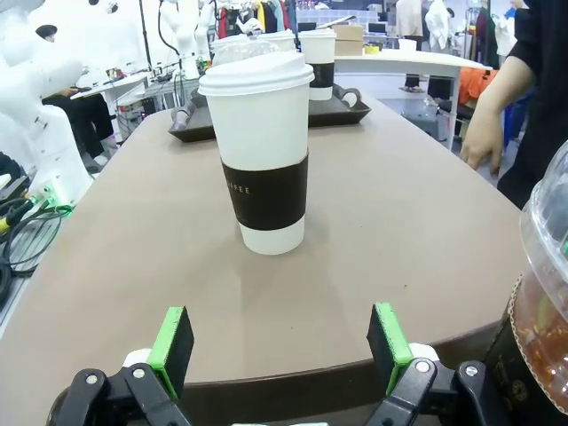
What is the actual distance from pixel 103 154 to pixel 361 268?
2909mm

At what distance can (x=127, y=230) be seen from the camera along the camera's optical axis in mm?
349

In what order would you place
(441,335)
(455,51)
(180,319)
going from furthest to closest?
(455,51)
(441,335)
(180,319)

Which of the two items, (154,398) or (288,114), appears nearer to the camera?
(154,398)

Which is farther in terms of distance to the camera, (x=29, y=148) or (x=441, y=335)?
(x=29, y=148)

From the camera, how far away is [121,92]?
2.178m

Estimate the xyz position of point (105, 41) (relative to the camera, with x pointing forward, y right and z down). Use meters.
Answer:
(1.888, -1.356, -1.361)

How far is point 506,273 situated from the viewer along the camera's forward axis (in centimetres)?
24.7

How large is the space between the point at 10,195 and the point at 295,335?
0.945m

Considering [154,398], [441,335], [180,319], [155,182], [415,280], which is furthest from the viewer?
[155,182]

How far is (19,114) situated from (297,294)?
73.1cm

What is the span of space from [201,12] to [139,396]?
2835 mm

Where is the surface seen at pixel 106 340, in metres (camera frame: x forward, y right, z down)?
(0.221, -0.144, 0.096)

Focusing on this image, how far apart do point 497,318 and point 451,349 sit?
3.09 inches

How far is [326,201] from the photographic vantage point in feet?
1.213

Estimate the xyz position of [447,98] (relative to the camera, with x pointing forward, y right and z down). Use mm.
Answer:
(3910, 2290, -1743)

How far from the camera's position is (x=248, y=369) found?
0.201 metres

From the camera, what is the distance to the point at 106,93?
6.825 feet

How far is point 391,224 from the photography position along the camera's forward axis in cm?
32.3

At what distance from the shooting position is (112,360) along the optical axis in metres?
0.205

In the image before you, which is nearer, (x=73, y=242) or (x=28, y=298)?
(x=28, y=298)

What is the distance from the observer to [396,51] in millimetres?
1889

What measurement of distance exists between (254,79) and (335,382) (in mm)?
193
